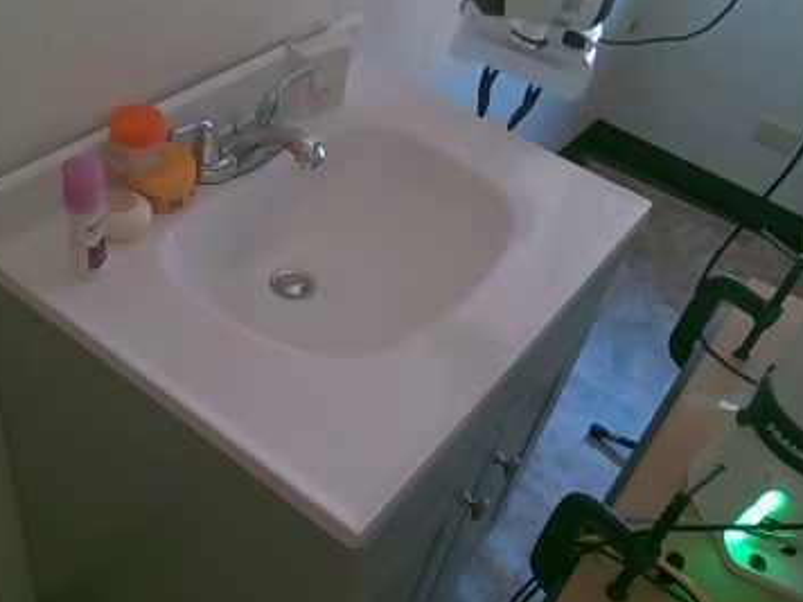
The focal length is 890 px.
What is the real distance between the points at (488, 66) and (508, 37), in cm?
5.6
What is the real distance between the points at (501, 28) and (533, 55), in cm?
5.7
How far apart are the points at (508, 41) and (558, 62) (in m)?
0.07
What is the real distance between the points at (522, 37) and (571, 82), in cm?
9.4
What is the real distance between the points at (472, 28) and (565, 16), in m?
0.20
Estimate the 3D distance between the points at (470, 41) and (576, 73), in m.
0.15
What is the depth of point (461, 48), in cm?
126.3
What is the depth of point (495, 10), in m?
1.06
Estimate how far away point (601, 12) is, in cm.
105.9
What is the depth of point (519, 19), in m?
1.07
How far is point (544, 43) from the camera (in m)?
1.21
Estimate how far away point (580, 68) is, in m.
1.20
